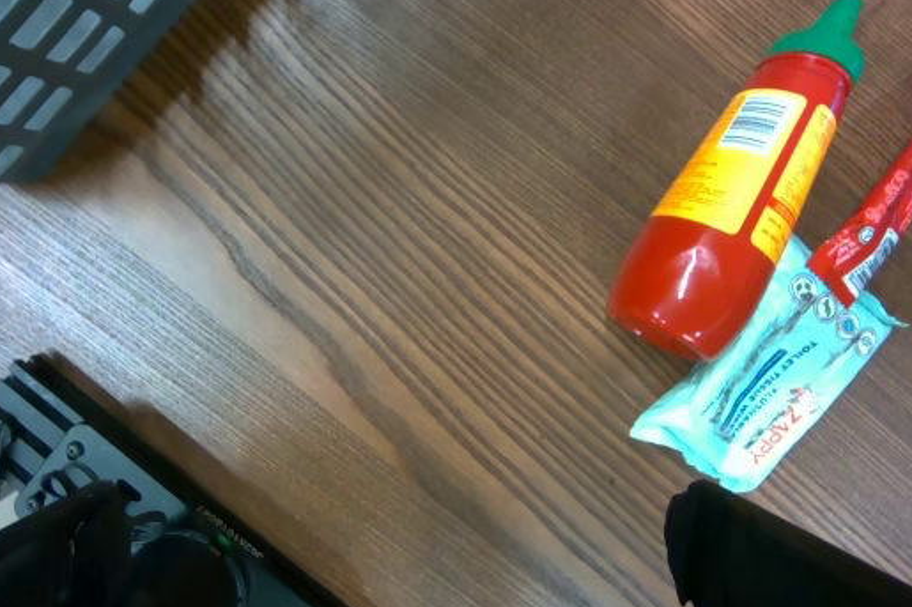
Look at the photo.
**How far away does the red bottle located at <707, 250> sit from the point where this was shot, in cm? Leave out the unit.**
24.7

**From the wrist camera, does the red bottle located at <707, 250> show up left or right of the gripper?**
right

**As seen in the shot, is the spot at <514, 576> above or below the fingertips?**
below

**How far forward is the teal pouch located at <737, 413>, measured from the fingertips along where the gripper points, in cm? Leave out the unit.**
16.0

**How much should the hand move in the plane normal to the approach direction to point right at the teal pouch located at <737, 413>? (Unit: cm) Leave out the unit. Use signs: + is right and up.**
[+16.4, -9.7]

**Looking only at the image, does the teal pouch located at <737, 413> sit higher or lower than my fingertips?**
higher

